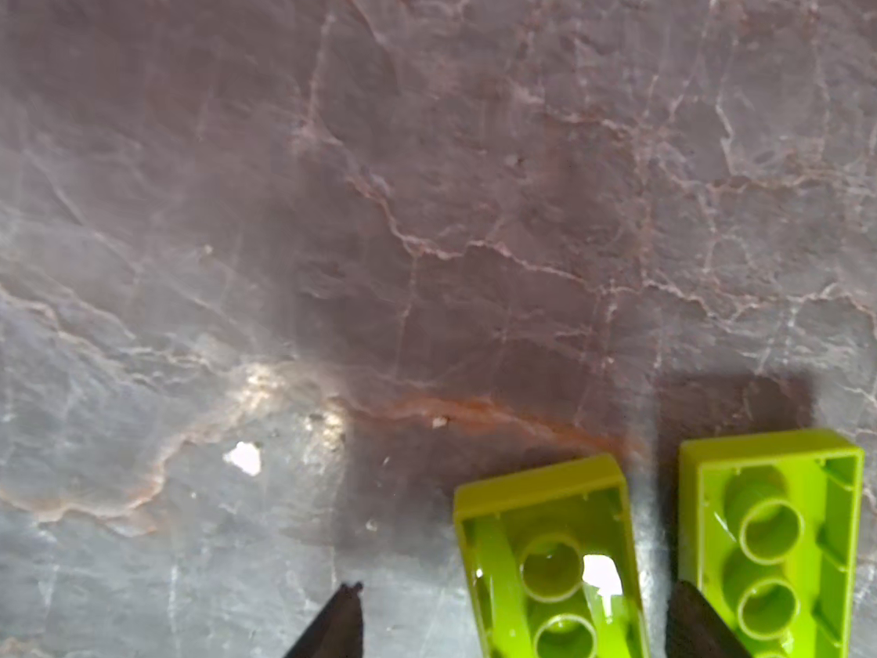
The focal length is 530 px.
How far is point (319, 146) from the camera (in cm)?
9.4
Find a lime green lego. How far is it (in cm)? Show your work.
Location: (544, 524)
Edge pixels: (483, 646), (643, 612)
Span in the image = sqrt((643 - 483)^2 + (646 - 612)^2) = 164 px
Real span: about 3.2 cm
Depth = focal length * real span / span in the image = 530 * 3.2 / 164 = 10.3 cm
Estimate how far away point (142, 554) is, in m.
0.106
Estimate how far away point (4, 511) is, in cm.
10.2
